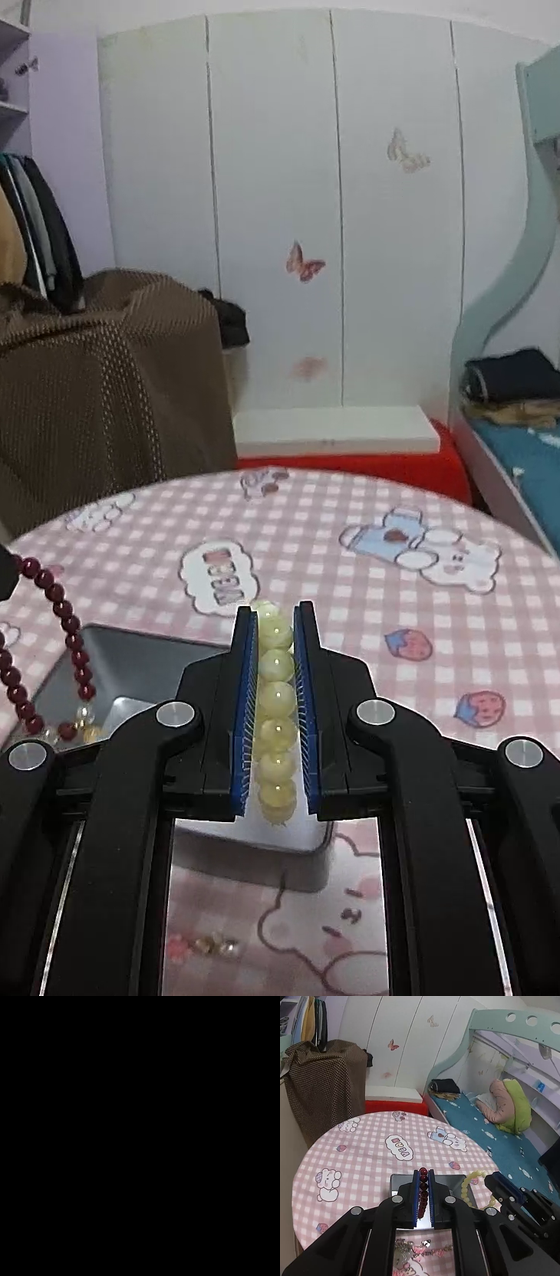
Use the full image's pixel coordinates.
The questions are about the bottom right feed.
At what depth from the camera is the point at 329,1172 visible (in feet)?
0.78

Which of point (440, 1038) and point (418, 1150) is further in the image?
point (440, 1038)

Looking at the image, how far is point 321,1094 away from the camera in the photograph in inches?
24.15

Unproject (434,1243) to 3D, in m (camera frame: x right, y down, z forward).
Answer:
(0.025, 0.196, 0.185)

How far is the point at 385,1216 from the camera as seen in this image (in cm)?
6.1

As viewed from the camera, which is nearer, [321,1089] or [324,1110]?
[321,1089]

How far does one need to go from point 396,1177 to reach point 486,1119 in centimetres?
145.5

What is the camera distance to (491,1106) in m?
1.37

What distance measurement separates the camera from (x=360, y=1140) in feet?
1.10

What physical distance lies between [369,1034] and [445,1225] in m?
1.55

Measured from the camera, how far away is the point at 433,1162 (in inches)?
13.49

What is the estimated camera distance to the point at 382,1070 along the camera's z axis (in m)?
1.34

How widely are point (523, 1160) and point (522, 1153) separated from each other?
0.351 feet

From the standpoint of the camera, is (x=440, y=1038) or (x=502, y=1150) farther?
(x=440, y=1038)

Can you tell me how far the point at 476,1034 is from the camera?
1.19m

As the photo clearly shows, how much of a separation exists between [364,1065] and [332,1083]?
0.40 meters

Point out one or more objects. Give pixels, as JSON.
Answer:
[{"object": "dark red bracelet", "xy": [423, 1191]}]

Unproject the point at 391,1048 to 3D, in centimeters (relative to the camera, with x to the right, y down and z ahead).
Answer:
(-31.0, -94.5, 119.3)
